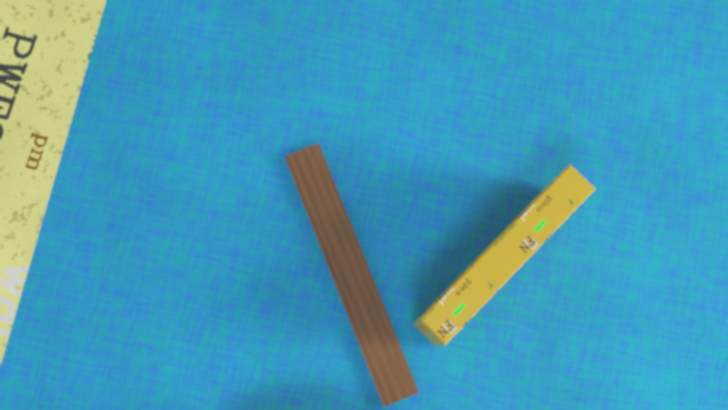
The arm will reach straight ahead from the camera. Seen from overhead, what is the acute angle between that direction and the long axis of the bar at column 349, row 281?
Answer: 20°.
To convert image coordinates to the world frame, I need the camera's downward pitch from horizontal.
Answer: 81°.
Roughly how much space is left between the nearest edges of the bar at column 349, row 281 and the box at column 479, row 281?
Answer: 1.0 centimetres.
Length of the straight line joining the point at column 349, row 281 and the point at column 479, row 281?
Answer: 8.5 centimetres.
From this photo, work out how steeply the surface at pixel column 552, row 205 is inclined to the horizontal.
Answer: 0°.
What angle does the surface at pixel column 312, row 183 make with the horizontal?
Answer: 0°.
